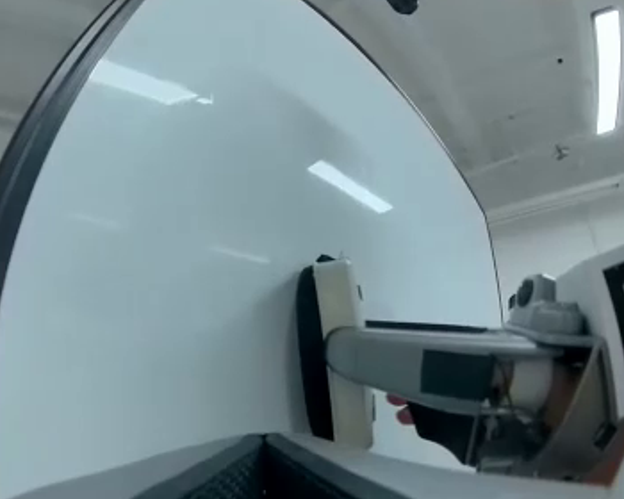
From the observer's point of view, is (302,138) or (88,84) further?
(302,138)

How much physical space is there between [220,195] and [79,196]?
0.08m

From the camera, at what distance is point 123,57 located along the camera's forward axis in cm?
12.6

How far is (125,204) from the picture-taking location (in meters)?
0.11

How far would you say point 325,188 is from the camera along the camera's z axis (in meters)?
0.24

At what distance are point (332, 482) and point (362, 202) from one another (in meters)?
0.25

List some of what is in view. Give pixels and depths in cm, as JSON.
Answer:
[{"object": "eraser", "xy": [346, 414], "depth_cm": 13.2}]

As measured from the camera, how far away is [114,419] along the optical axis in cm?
7.8

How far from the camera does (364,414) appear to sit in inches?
5.16

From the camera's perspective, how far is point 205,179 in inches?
5.84

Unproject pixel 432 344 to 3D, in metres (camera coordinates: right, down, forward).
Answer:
(0.053, 0.039, 0.110)

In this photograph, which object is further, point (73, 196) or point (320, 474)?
point (73, 196)

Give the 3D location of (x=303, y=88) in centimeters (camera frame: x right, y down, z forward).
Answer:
(-0.3, -16.7, 26.8)

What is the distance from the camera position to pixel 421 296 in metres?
0.34

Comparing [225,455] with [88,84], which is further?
[88,84]

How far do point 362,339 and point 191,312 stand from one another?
0.281 feet

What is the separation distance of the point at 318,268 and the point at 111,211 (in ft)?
0.36

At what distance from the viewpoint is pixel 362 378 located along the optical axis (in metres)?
0.12
